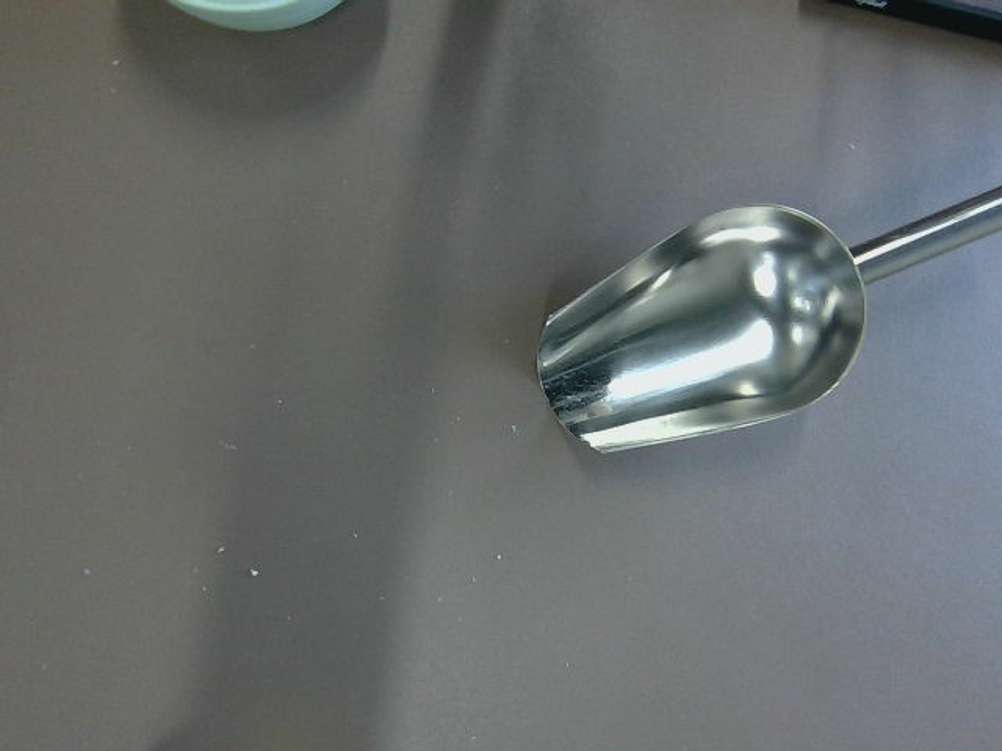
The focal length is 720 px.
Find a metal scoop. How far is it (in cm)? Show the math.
Position in the image: (706, 330)
Endpoints: (754, 206), (795, 410)
Size in the image = sqrt((795 - 754)^2 + (410 - 206)^2) = 208 px
Real size: about 9.3 cm
Depth = focal length * real size / size in the image = 720 * 9.3 / 208 = 32.2 cm
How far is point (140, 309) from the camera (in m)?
0.353
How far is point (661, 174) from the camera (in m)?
0.364
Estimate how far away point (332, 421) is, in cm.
35.3
